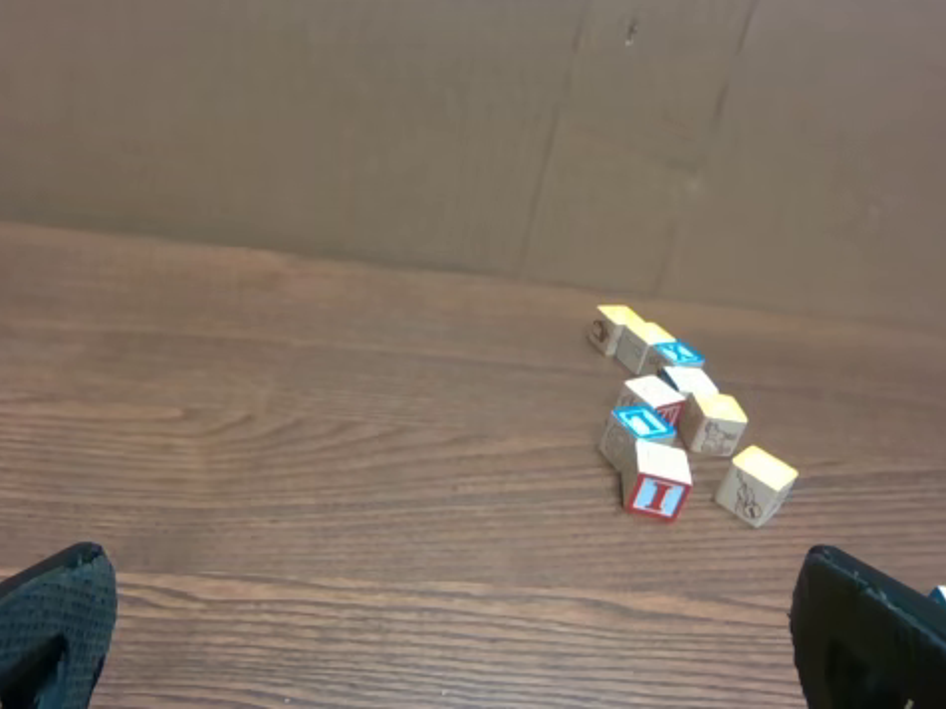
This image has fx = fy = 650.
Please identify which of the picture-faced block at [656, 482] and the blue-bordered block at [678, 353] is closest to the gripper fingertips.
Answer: Considering the picture-faced block at [656, 482] and the blue-bordered block at [678, 353], the one nearest the gripper tips turns out to be the picture-faced block.
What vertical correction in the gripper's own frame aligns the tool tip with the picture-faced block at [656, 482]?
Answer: The up/down offset of the picture-faced block at [656, 482] from the tool axis, in the gripper frame, is 14.9 cm down.
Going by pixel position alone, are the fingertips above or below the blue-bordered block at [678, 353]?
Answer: The fingertips appear below the blue-bordered block at [678, 353] in the 2D image.
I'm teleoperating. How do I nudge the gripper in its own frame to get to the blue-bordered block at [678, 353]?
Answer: Measured from the fingertips in the gripper's own frame, the blue-bordered block at [678, 353] lies 17.5 cm right, 14.1 cm down and 36.3 cm forward.
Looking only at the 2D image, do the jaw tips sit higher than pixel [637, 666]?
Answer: Yes.
